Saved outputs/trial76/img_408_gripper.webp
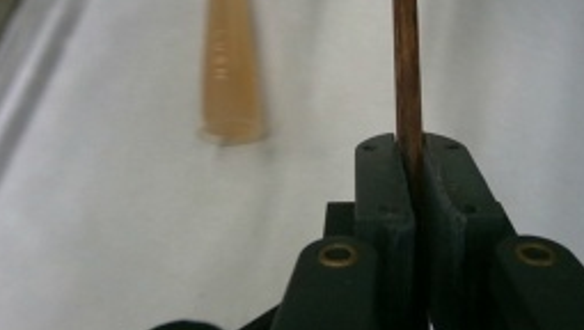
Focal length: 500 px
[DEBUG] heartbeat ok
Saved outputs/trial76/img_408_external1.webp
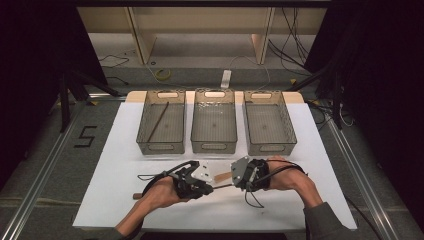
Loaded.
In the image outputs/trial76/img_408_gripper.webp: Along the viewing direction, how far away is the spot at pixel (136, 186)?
0.180 meters
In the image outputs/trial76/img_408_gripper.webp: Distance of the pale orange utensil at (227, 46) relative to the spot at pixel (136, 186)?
0.057 meters
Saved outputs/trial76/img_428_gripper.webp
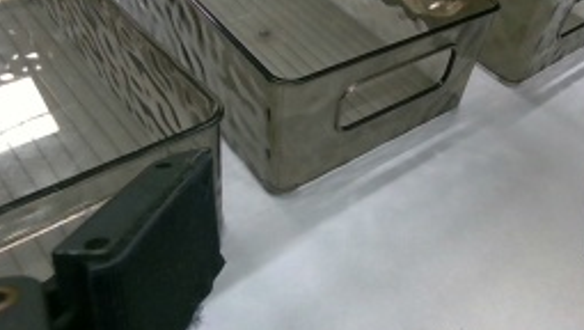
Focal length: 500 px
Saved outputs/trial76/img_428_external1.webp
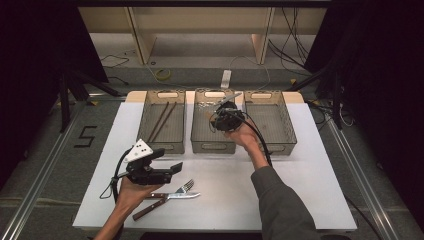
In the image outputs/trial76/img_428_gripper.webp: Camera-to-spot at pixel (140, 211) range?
0.077 meters
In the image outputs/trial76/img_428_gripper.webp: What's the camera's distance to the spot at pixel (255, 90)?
0.227 meters
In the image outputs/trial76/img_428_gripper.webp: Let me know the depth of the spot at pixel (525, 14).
0.304 meters
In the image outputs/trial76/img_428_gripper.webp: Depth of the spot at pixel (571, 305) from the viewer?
0.226 meters
